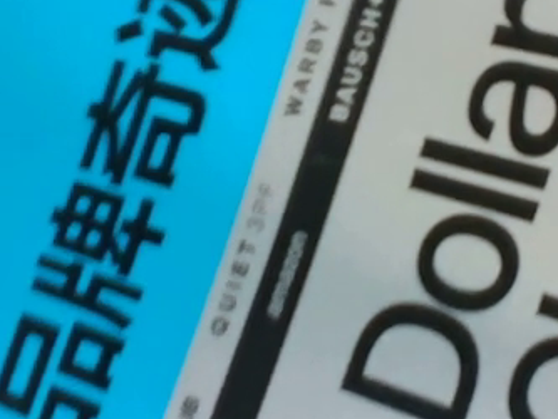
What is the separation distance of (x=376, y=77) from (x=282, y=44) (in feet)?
0.067

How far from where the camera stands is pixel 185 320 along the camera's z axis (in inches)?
7.36

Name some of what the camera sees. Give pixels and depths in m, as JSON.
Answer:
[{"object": "flat book", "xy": [528, 223], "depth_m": 0.162}]

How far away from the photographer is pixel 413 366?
0.545 feet

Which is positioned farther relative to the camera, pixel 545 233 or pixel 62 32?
pixel 62 32

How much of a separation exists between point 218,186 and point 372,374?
4.6 cm

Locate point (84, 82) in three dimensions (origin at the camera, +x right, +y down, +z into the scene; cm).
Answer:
(-3.8, -2.5, 20.8)

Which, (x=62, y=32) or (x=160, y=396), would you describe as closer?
(x=160, y=396)

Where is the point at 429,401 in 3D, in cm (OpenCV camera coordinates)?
(2.5, 3.1, 16.4)

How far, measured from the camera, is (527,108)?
16.5cm

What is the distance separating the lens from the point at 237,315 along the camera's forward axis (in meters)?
0.182

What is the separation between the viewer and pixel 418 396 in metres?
0.165

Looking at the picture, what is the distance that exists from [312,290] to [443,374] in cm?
2.8

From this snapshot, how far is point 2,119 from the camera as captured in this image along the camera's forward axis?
215 millimetres

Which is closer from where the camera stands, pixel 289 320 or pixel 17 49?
pixel 289 320

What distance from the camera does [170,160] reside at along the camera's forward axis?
0.195m

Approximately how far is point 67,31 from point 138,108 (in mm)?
25

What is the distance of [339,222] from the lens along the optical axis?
17.7 cm
